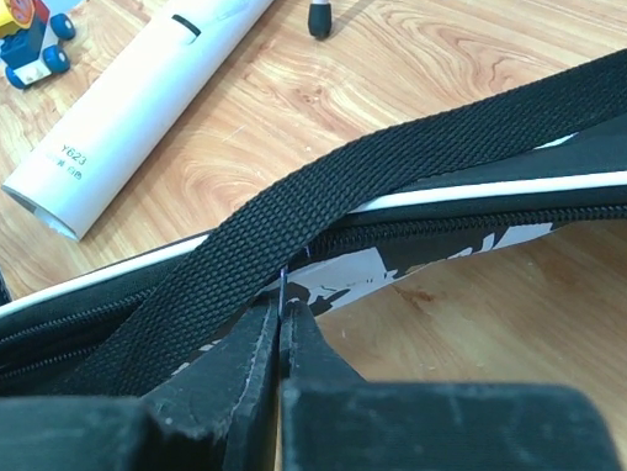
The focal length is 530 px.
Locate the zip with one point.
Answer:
(588, 212)

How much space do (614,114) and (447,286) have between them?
0.16m

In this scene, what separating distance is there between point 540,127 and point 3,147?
0.53 meters

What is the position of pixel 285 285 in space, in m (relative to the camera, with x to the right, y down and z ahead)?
(-0.007, 0.012, 0.132)

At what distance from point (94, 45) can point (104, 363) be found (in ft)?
1.77

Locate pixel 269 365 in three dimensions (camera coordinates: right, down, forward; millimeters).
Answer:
(-8, 23, 95)

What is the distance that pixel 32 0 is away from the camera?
0.56 m

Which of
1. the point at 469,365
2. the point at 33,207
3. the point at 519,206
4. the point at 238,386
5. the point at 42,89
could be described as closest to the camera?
the point at 238,386

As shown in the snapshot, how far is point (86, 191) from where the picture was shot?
37.4 cm

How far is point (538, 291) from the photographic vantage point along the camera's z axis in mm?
272

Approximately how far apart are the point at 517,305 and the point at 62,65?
51.3 cm

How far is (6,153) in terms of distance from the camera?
1.675 ft

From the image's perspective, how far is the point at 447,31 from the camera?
0.40m

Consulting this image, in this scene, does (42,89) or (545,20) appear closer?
(545,20)

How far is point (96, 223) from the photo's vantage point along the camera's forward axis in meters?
0.41

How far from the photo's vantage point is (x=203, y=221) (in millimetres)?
374

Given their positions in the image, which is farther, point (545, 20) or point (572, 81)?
point (545, 20)

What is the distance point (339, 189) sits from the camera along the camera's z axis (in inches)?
4.90
